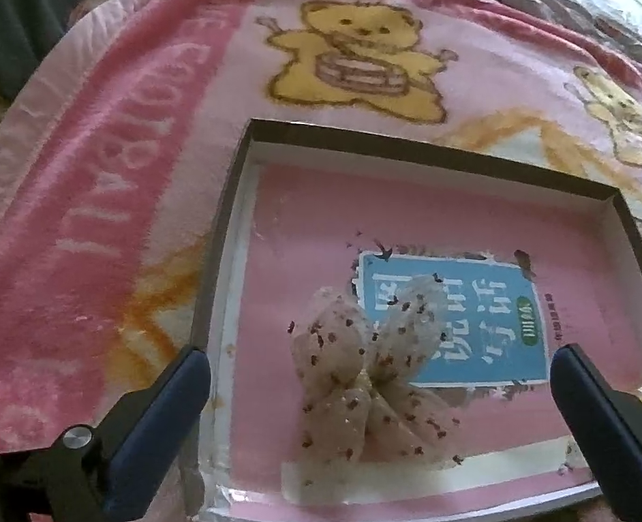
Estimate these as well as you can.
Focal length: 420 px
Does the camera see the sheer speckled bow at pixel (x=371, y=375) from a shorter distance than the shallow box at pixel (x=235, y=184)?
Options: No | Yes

Yes

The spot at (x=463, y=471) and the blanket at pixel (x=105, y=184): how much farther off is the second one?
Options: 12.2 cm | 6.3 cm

6.3 cm

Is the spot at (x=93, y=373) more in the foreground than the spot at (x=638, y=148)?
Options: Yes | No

Yes

